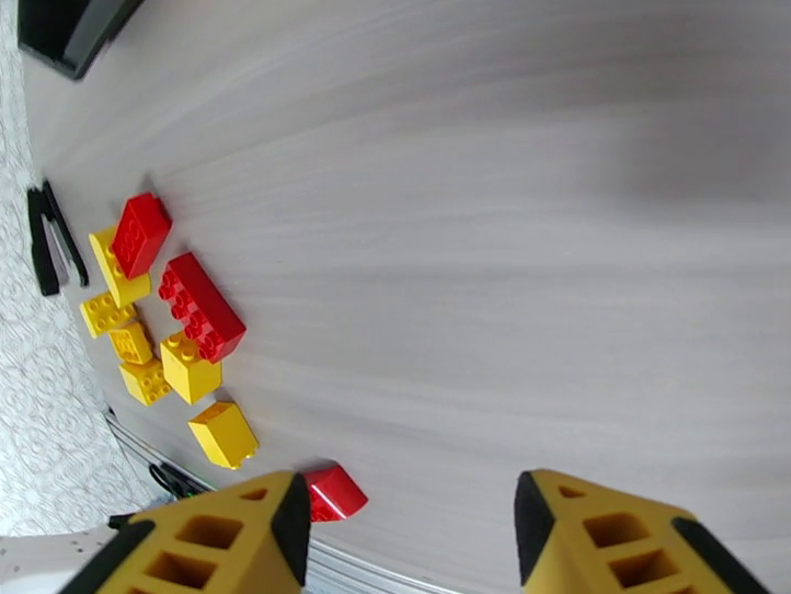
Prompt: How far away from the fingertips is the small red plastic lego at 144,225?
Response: 25.1 cm

